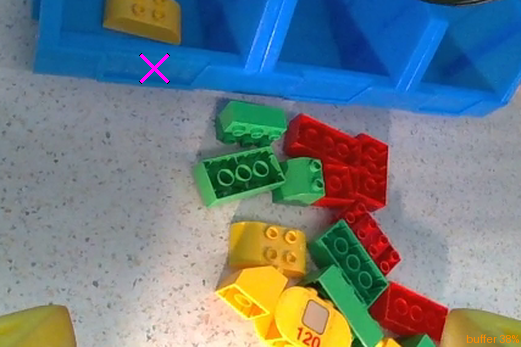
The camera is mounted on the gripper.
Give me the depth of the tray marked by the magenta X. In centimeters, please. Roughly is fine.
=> I'd estimate 33 centimeters.
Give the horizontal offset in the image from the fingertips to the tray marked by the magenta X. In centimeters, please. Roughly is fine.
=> That's 7 centimeters to the left.
